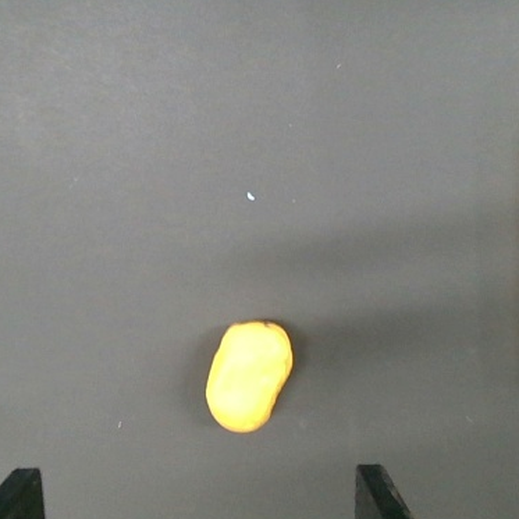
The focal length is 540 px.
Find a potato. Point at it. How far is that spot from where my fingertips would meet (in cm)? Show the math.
Where the fingertips would meet: at (201, 502), depth ~ 16.4 cm
Potato: at (251, 369), depth ~ 42.2 cm
Ahead = object depth - fingertip depth = 42.2 - 16.4 = 25.8 cm
Right of the fingertips ~ 2.3 cm
Down from the fingertips ~ -0.7 cm
Distance = sqrt(ahead**2 + right**2 + down**2) = sqrt(25.8**2 + 2.3**2 + (-0.7)**2) = 25.9 cm
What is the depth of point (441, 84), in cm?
39.8
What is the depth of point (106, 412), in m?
0.466
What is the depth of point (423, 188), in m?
0.419
